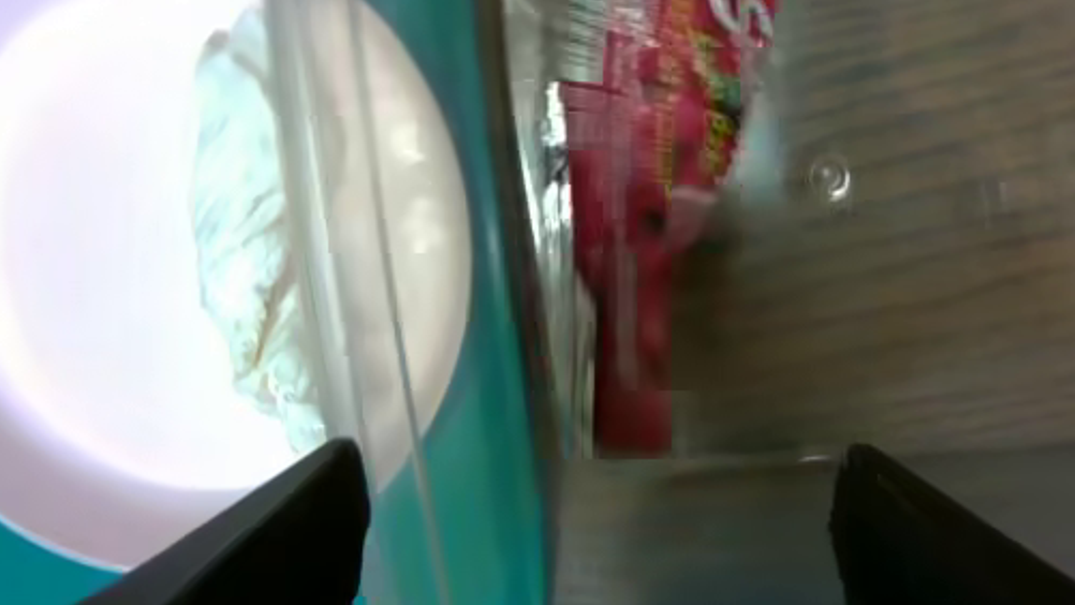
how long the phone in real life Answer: Not in this picture.
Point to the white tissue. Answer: <262, 260>
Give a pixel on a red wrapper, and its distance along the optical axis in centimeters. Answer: <657, 164>, 16.6 centimetres
